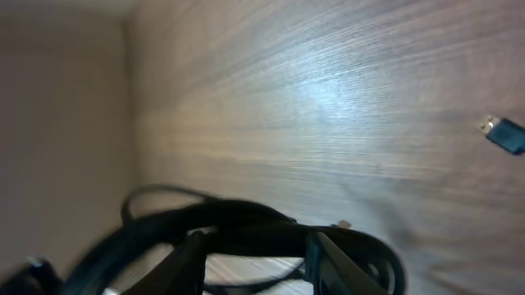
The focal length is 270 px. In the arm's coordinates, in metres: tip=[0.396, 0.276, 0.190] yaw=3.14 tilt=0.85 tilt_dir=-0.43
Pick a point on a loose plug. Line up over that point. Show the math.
Loose plug: at (502, 133)
Where the gripper would land: (423, 169)
Error right in the image ≈ 0.050 m
Error up in the image ≈ 0.035 m
Image right, in the arm's axes = (cos(yaw), sin(yaw)) = (cos(3.14), sin(3.14)) = (-1.000, 0.002)
Image up, in the arm's axes = (-sin(yaw), cos(yaw)) = (-0.002, -1.000)
Move = error right × image right + error up × image up = 0.050 × (-1.000, 0.002) + 0.035 × (-0.002, -1.000) = (-0.050, -0.035) m
Target = tip + move = (0.396, 0.276) + (-0.050, -0.035) = (0.346, 0.241) m
Distance to move = √((-0.050)² + (-0.035)²) = 0.061 m
Lined up before the move (within 0.02 m)? 0.061 ≥ 0.02, so no
